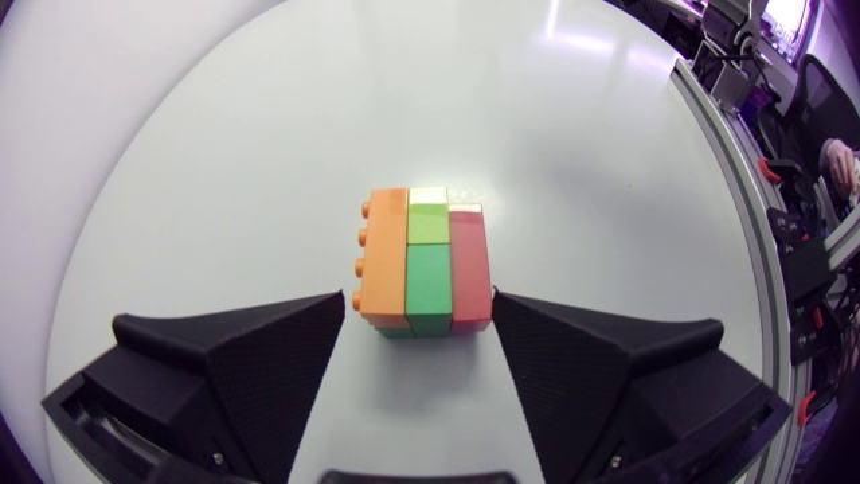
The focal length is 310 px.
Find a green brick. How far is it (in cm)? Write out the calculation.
Position in the image: (427, 256)
Opposite edges: (406, 291), (450, 291)
Apparent size = 450 - 406 = 44 px
Real size ≈ 2.0 cm
Distance from the camera = focal length · real size / apparent size = 310 · 2.0 / 44 = 14.1 cm
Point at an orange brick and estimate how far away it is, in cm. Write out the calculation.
Position in the image: (380, 269)
Opposite edges: (360, 258), (405, 258)
Apparent size = 405 - 360 = 45 px
Real size ≈ 2.1 cm
Distance from the camera = focal length · real size / apparent size = 310 · 2.1 / 45 = 14.5 cm
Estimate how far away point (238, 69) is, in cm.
38.8
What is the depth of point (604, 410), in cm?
4.6
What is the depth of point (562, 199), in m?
0.213
